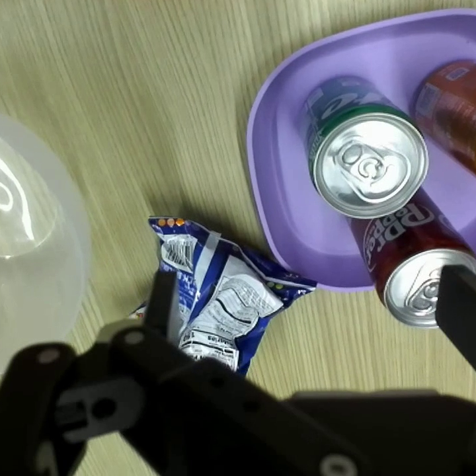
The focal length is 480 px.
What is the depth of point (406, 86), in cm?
32.2
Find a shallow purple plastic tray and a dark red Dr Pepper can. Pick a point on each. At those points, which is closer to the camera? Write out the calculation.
Shallow purple plastic tray: at (283, 178), depth ≈ 35.7 cm
Dark red Dr Pepper can: at (414, 254), depth ≈ 26.0 cm
Depths: 26.0 < 35.7
Closer to the camera: dark red Dr Pepper can
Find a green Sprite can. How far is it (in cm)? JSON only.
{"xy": [365, 149], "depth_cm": 24.2}
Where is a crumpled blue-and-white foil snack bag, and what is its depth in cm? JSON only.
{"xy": [227, 298], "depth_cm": 33.4}
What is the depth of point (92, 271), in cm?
40.7
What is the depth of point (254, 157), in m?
0.330
